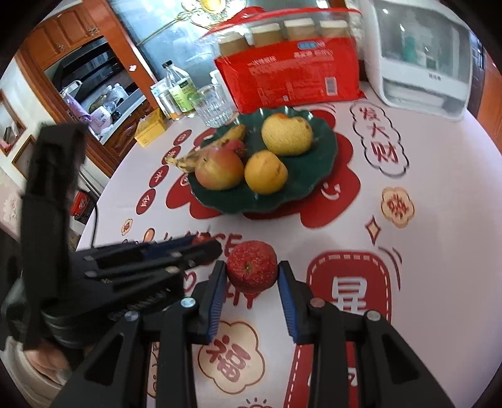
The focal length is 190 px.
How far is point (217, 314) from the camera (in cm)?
8.4
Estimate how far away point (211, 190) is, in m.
0.266
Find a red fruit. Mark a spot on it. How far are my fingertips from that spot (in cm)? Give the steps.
Where the fingertips would meet: pixel (253, 268), depth ≈ 12.9 cm
Red fruit: pixel (252, 265), depth ≈ 10.6 cm
Ahead = object depth - fingertip depth = 10.6 - 12.9 = -2.3 cm
Right of the fingertips ≈ -0.1 cm
Down from the fingertips ≈ -0.8 cm
Total distance = sqrt(ahead^2 + right^2 + down^2) = sqrt((-2.3)^2 + (-0.1)^2 + (-0.8)^2) = 2.4 cm
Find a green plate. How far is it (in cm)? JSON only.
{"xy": [305, 175], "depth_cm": 24.0}
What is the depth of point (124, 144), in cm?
115.2
